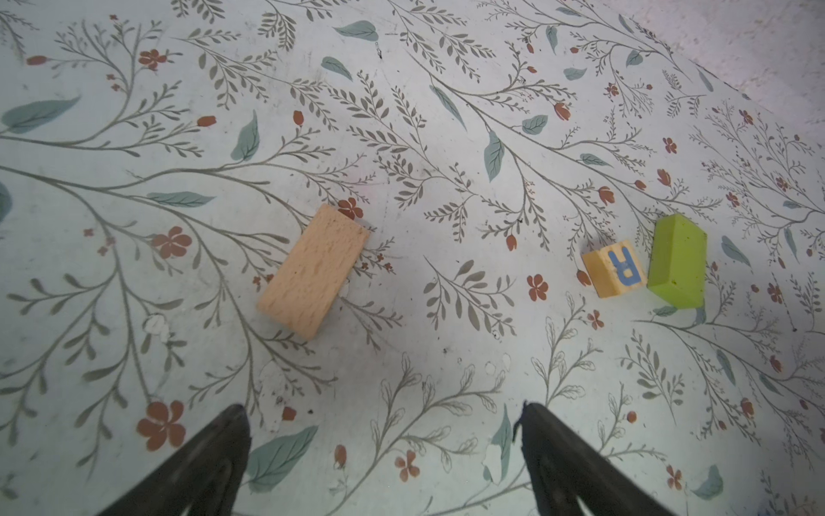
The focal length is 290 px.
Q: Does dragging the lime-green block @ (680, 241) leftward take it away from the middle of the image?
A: no
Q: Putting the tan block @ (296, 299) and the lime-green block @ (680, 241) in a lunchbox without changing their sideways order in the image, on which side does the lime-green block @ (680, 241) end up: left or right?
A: right
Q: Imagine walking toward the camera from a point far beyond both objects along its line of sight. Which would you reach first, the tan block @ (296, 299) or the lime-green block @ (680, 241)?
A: the lime-green block
